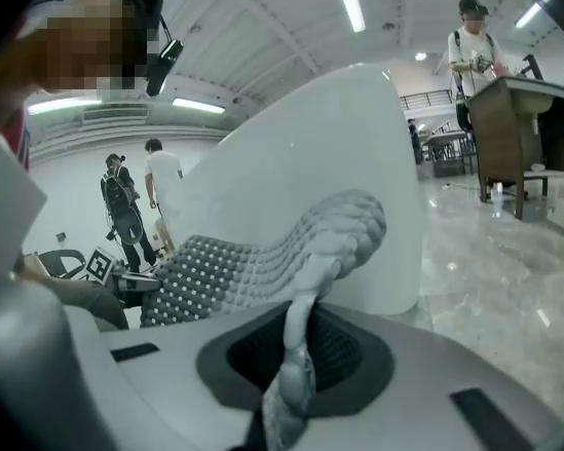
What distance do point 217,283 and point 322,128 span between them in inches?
17.78

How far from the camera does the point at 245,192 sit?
0.463 metres

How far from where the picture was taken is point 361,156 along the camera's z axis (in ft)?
0.853

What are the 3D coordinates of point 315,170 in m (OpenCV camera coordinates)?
(0.072, -0.121, 0.320)

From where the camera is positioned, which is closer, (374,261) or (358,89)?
(358,89)

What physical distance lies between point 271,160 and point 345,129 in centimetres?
18.9

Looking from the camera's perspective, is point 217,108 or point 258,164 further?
point 217,108

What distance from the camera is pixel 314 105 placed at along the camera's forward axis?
0.269m

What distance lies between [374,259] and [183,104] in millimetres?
3745

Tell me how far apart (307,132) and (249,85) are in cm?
353.4

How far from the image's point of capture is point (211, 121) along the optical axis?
12.172 feet

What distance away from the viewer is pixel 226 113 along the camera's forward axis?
3.478m

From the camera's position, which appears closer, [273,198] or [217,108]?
[273,198]

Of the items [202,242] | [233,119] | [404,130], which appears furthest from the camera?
[233,119]

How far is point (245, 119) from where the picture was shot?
13.060 ft

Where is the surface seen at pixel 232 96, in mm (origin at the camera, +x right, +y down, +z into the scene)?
(-1192, -2910, 2895)

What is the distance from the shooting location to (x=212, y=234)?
67.5cm

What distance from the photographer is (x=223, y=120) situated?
390.5 centimetres

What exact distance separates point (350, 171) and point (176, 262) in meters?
0.511

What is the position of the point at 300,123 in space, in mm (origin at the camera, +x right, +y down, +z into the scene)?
(36, -221, 300)

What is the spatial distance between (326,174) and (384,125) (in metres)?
0.150

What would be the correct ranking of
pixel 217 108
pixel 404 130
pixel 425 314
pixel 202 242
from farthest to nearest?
pixel 217 108 > pixel 202 242 > pixel 425 314 > pixel 404 130

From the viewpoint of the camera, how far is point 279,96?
10.443 feet
